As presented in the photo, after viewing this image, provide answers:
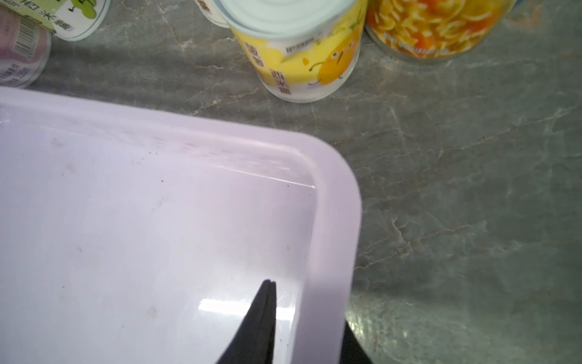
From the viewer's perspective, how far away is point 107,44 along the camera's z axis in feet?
0.571

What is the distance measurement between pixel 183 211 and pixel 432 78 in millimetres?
186

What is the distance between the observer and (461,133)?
0.121 m

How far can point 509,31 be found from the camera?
0.119 m

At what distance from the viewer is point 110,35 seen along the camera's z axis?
0.174 m

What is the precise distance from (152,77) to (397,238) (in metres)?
0.211

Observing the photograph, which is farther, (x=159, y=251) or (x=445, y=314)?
(x=159, y=251)

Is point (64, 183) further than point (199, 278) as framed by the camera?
Yes

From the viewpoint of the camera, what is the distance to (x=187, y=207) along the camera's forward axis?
0.149 m

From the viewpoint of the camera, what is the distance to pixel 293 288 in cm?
13.2

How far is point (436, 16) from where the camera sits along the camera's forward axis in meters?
0.099

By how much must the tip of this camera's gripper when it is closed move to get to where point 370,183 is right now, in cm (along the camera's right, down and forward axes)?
(4.9, -4.7, 3.4)

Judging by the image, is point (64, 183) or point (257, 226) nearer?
point (257, 226)

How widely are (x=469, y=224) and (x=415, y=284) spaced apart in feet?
0.146

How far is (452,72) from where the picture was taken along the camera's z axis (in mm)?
124

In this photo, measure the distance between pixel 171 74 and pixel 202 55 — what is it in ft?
0.094

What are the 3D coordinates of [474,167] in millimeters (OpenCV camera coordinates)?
(106, -5, 119)

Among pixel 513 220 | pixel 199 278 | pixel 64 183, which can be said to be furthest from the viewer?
pixel 64 183

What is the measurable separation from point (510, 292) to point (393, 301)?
0.061 meters

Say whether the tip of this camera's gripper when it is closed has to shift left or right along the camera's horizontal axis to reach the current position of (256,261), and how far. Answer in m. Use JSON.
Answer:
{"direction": "left", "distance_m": 0.024}

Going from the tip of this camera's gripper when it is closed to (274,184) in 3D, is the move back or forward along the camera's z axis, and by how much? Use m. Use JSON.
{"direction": "forward", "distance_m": 0.044}

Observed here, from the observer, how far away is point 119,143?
162 mm

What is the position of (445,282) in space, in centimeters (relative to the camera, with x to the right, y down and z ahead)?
(8.9, 5.7, 11.8)

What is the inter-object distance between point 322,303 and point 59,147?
241 millimetres

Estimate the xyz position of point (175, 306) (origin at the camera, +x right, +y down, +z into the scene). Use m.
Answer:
(-0.084, 0.087, 0.146)

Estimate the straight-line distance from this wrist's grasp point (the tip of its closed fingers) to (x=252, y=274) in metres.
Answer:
0.052

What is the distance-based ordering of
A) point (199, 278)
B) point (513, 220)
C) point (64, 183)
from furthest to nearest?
point (64, 183) → point (199, 278) → point (513, 220)
